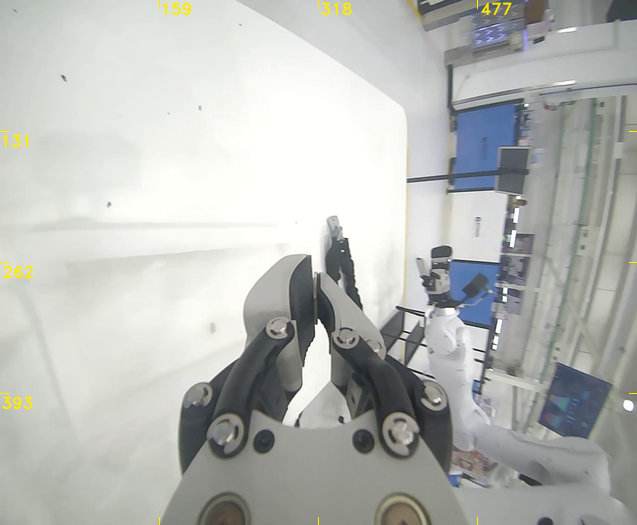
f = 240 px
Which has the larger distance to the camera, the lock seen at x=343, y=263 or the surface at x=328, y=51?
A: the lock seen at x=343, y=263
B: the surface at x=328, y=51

B

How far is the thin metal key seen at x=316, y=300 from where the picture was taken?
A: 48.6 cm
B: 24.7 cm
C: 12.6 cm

C

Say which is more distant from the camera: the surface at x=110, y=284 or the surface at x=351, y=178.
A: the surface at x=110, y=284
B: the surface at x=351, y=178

B

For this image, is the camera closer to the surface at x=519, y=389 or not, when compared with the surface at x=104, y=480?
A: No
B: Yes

A

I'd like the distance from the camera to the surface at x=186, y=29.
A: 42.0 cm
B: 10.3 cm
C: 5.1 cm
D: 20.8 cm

D

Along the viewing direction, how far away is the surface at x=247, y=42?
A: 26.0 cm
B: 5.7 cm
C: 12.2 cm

A

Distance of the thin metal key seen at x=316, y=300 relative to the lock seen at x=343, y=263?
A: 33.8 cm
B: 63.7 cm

A

